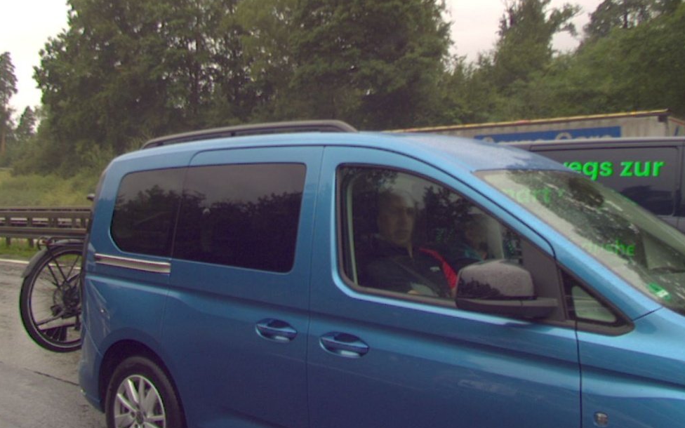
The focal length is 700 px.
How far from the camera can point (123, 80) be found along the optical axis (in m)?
69.1

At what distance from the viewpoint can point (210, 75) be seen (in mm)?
73290

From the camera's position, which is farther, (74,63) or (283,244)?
(74,63)

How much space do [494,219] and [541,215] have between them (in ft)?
0.65

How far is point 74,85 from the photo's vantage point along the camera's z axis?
72.8 meters

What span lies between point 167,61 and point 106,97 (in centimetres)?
751

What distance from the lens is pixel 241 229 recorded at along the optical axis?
3.19 metres

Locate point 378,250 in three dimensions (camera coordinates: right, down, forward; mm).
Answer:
(173, 175, 3486)

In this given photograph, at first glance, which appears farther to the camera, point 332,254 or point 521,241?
point 332,254

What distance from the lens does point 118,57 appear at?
68.1 m

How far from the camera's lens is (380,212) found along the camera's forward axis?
297cm

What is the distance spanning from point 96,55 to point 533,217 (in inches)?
3058

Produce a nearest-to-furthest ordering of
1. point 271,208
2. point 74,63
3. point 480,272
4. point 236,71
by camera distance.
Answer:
point 271,208 < point 480,272 < point 236,71 < point 74,63

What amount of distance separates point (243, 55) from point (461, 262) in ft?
188

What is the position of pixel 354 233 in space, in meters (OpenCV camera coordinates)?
(0.05, 0.09, 3.38)

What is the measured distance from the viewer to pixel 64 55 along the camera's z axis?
76270 millimetres

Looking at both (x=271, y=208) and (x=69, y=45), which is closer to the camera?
(x=271, y=208)

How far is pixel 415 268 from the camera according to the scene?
12.3 ft

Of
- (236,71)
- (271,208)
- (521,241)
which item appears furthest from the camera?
(236,71)

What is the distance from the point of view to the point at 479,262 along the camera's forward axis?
387 cm

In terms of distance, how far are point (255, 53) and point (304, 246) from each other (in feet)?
188

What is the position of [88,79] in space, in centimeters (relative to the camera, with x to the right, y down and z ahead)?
(-2631, -1355, 7015)

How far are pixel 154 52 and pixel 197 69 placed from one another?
6095 mm
